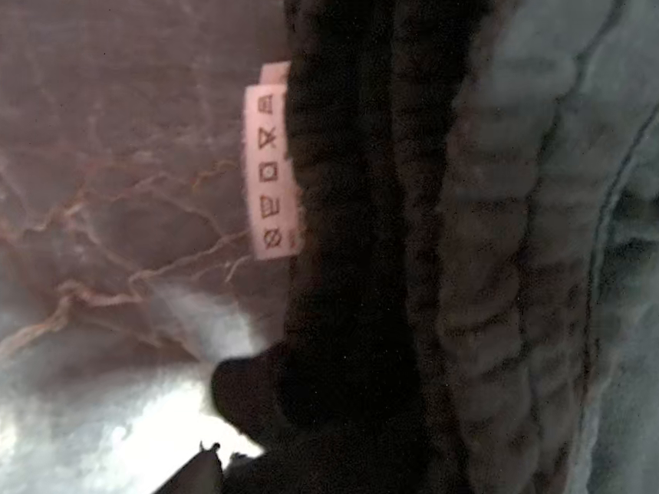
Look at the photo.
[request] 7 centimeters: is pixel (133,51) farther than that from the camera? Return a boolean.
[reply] true
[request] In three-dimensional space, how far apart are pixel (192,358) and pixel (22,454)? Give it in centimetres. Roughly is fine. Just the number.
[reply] 3
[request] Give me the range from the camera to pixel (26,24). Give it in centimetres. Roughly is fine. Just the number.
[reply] 11
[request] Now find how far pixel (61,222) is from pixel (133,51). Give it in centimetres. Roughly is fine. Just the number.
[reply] 3
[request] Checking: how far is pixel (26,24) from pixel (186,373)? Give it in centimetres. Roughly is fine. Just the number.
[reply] 7
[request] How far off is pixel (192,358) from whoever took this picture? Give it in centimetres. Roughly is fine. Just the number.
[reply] 13
